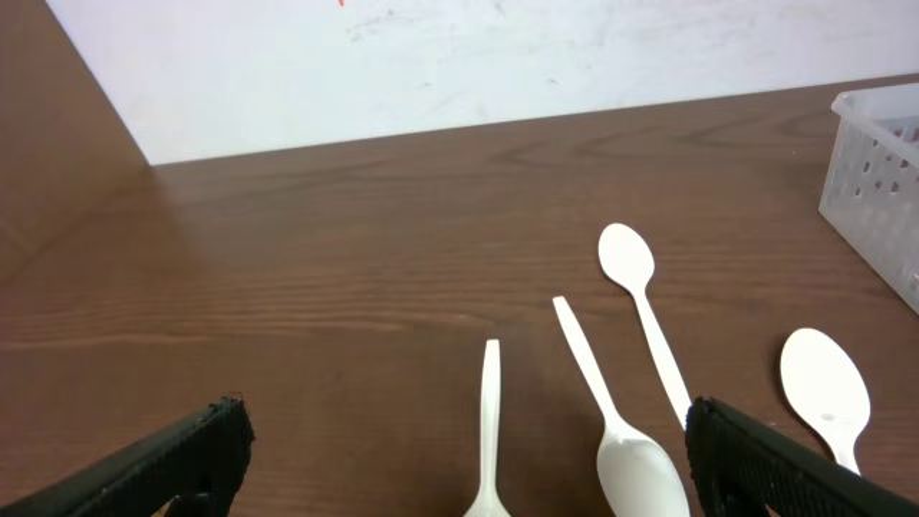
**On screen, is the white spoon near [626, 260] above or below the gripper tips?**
above

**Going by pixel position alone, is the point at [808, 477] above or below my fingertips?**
below

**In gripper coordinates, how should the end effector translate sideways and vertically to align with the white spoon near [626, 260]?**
12.2 centimetres right; 8.2 centimetres down

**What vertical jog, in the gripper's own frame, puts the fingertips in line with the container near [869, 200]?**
2.6 centimetres down

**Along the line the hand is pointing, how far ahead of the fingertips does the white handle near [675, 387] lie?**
about 13.6 centimetres

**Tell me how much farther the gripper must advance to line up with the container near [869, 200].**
about 21.8 centimetres

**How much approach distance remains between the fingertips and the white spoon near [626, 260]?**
about 24.1 centimetres

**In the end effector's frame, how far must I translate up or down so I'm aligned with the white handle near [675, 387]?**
11.0 centimetres down

